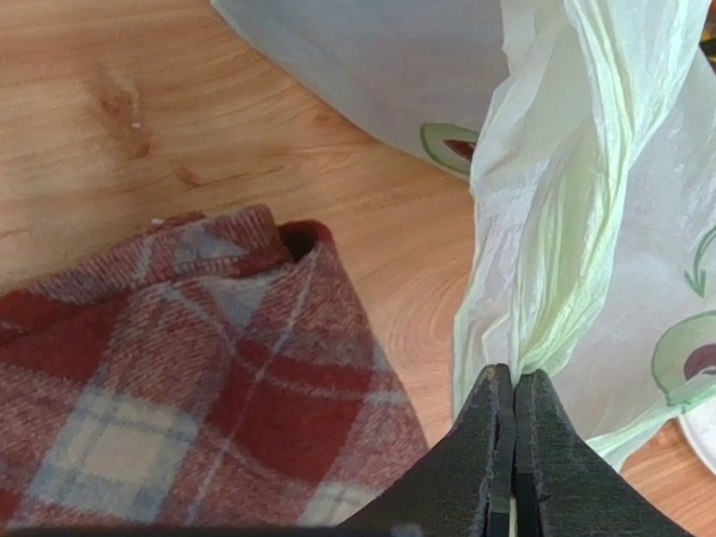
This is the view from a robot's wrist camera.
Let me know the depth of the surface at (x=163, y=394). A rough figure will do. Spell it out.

twenty-nine centimetres

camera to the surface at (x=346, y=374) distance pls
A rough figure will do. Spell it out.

twenty-eight centimetres

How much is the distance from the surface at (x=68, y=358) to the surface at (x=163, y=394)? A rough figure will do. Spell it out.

three centimetres

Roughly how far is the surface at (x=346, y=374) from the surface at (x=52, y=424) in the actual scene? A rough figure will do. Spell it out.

ten centimetres

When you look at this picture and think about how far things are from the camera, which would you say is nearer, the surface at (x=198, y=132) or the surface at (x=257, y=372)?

the surface at (x=257, y=372)

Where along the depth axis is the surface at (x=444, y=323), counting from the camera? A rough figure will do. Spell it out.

thirty-five centimetres

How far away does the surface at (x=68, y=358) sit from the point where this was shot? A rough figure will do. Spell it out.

twenty-seven centimetres

